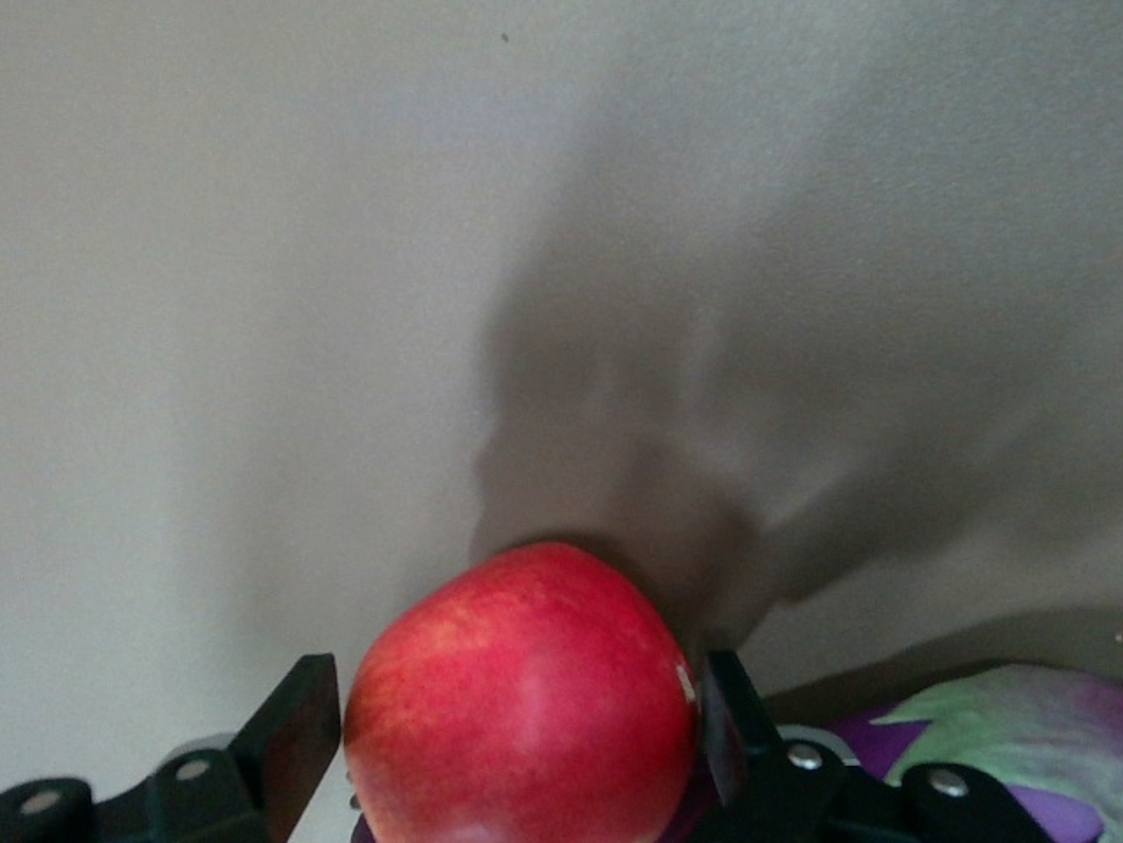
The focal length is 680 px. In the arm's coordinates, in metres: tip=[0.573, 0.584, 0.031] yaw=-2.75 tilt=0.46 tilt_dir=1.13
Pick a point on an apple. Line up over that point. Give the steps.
Apple: at (522, 701)
Where the gripper would land: (555, 610)
Error right in the image ~ 0.014 m (measured parallel to the ground, though from here the point appears left of the landing spot)
Error up in the image ~ 0.024 m (measured parallel to the ground, though from here the point appears below the landing spot)
Image right, in the arm's axes = (cos(yaw), sin(yaw)) = (cos(-2.75), sin(-2.75)) = (-0.924, -0.382)
Image up, in the arm's axes = (-sin(yaw), cos(yaw)) = (0.382, -0.924)
Move = error right * image right + error up * image up = 0.014 * (-0.924, -0.382) + 0.024 * (0.382, -0.924) = (-0.004, -0.028) m
Target = tip + move = (0.573, 0.584) + (-0.004, -0.028) = (0.569, 0.556) m
Distance to move = sqrt((-0.004)**2 + (-0.028)**2) = 0.028 m
Lined up before moving (within 0.02 m)? 0.028 >= 0.02, so no
